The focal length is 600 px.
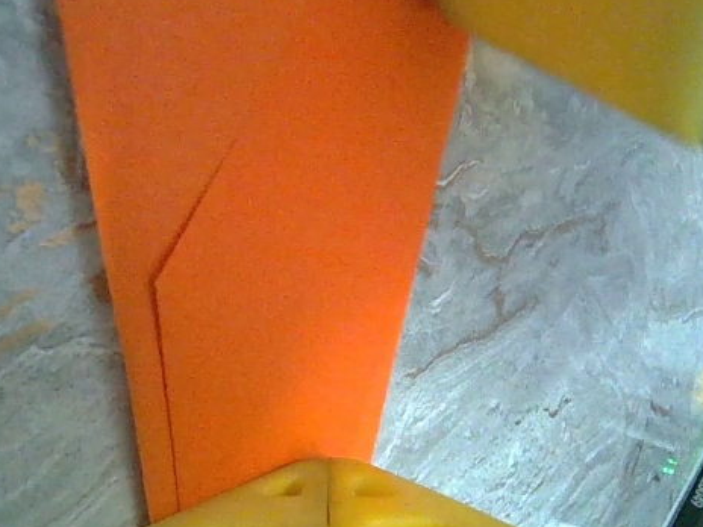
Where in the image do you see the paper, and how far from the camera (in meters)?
(278,209), 0.076 meters

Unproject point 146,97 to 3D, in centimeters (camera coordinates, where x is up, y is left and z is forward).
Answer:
(1.7, 2.1, 6.1)

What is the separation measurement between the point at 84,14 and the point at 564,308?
0.130 m

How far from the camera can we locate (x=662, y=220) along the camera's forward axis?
0.649 ft

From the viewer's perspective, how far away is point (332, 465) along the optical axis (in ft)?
0.282

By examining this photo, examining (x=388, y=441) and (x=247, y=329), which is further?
(x=388, y=441)

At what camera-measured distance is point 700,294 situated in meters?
0.253

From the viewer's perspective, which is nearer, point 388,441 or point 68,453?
point 68,453

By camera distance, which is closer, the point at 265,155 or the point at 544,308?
the point at 265,155

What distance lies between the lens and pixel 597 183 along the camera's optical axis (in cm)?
15.3

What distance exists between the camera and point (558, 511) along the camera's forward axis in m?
0.179

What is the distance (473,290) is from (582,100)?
0.055 metres

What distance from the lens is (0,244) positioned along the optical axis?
0.178ft

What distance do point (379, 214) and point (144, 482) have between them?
0.050 meters

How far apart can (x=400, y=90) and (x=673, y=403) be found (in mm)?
226

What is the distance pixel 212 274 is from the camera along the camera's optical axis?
2.79 inches

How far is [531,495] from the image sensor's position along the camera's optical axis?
162 mm

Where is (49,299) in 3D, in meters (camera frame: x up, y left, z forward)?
(-0.004, 0.031, 0.058)
